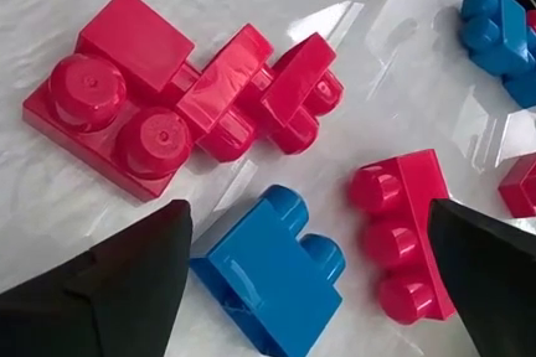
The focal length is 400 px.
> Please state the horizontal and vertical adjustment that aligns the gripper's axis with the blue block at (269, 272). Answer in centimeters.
left by 1.0 and down by 5.1
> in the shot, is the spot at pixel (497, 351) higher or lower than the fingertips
Lower.
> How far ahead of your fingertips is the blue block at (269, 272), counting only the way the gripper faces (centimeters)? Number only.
4.9
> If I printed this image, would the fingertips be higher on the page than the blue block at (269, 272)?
Yes.
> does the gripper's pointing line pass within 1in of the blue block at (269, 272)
No.
